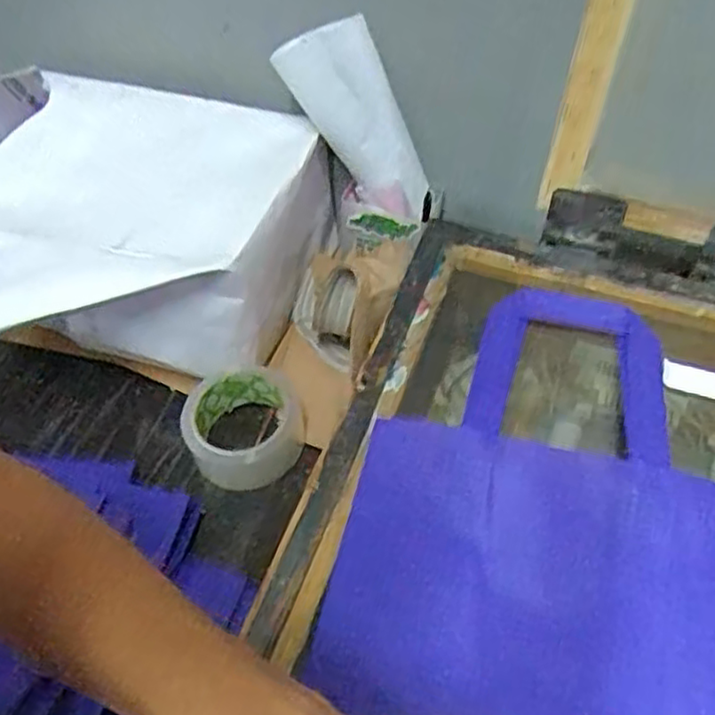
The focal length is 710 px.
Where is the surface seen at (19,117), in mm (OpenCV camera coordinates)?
(-364, -259, 786)

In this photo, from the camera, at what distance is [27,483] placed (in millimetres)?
369

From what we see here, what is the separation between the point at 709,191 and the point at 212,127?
45.9 cm

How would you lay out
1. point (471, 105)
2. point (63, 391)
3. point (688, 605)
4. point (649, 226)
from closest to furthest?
point (688, 605) < point (649, 226) < point (471, 105) < point (63, 391)

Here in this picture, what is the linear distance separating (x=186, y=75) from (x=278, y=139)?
0.509ft

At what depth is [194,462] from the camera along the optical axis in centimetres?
64.2

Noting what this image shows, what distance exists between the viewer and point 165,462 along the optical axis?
64.7cm

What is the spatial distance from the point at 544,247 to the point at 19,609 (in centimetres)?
45.3

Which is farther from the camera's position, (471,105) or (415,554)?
(471,105)

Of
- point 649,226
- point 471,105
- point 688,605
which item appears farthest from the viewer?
point 471,105

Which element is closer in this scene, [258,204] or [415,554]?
[415,554]

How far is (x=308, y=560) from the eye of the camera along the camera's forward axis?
44.0 cm

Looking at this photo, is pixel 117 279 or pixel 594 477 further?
pixel 117 279

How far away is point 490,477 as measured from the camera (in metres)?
0.44

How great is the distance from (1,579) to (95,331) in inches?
11.71

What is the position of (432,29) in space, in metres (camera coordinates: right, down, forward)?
(0.061, -0.264, 0.564)

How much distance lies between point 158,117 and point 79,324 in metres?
0.24

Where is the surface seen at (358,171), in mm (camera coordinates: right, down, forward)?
(1, -180, 686)

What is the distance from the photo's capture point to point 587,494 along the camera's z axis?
1.408 feet

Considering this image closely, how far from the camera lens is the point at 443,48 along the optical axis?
572mm

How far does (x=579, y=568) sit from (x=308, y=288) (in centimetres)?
40.4

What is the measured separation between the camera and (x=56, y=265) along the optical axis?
0.58 metres

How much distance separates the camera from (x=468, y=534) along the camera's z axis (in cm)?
43.5
